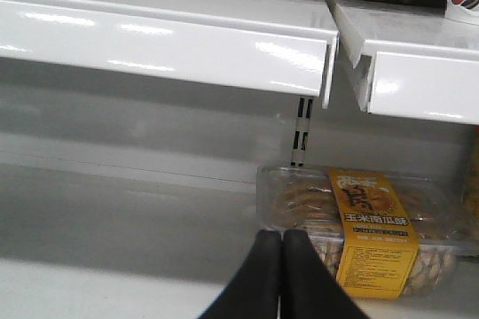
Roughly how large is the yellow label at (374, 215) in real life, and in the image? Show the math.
Real size ~ 15.3 cm
Opposite edges: (371, 171), (380, 297)
Size in the image = sqrt((380 - 371)**2 + (297 - 171)**2) = 126 px
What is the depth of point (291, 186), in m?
0.514
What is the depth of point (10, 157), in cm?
65.4
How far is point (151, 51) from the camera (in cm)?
22.2
